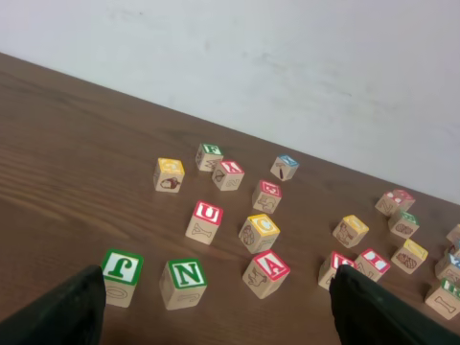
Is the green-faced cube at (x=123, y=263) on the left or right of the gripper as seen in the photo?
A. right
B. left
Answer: B
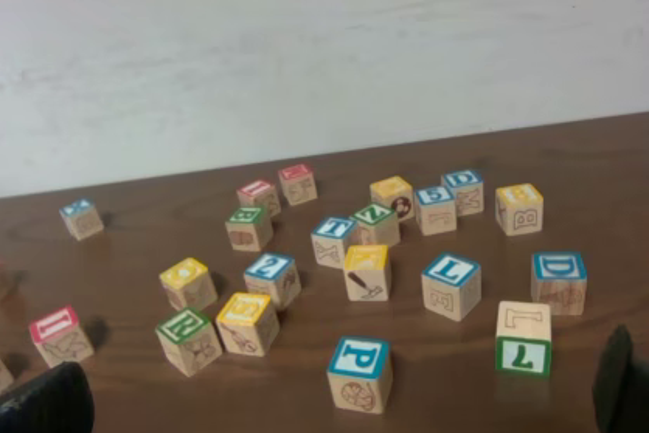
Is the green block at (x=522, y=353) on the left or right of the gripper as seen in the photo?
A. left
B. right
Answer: B
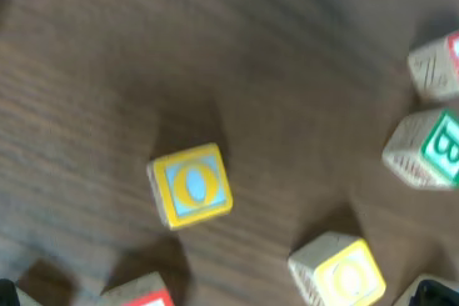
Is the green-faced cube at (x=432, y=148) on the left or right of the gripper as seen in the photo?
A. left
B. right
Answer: B
